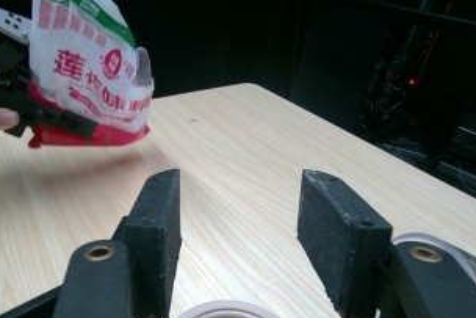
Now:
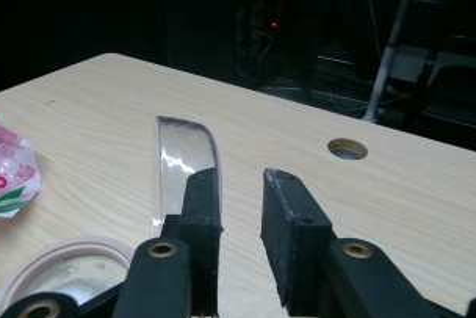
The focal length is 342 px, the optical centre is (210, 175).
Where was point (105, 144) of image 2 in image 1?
[239, 179]
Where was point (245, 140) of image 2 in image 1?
[387, 215]
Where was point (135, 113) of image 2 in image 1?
[271, 153]
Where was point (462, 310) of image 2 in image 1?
out of view
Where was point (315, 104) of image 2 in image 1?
[439, 176]
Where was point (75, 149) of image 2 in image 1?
[210, 176]
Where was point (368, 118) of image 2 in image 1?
out of view
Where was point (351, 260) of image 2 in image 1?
on the gripper
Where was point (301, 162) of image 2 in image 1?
hidden
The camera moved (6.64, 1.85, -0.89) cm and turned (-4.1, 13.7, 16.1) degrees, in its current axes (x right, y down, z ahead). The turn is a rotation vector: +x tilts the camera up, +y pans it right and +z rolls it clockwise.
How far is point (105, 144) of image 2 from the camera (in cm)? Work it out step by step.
Same point in image 1: (239, 179)
Lens distortion: small
Without the rotation = (239, 179) rotated by (4.1, -13.7, -16.1) degrees = (154, 158)
Shift in x = 154 - 105 = 49 px
Pixels from centre = 154 - 210 = -56 px
Depth = (focal length × move right - pixels from centre × move ahead) / shift = (342 × 6.64 - (-56) × (-0.89)) / 49 = (2270.88 - 49.84) / 49 = 2221.04 / 49 = 45.3 cm
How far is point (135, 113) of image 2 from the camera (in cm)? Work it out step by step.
Same point in image 1: (271, 153)
Lens distortion: small
Without the rotation = (271, 153) rotated by (4.1, -13.7, -16.1) degrees = (178, 124)
Shift in x = 178 - 135 = 43 px
Pixels from centre = 178 - 210 = -32 px
Depth = (focal length × move right - pixels from centre × move ahead) / shift = (342 × 6.64 - (-32) × (-0.89)) / 43 = (2270.88 - 28.48) / 43 = 2242.4 / 43 = 52.1 cm
